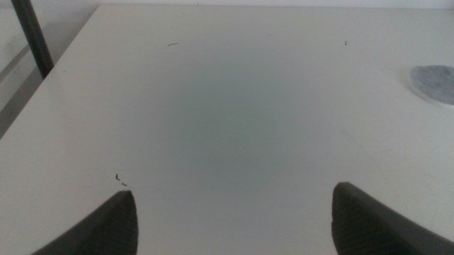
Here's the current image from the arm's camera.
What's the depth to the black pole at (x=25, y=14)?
14.1 inches.
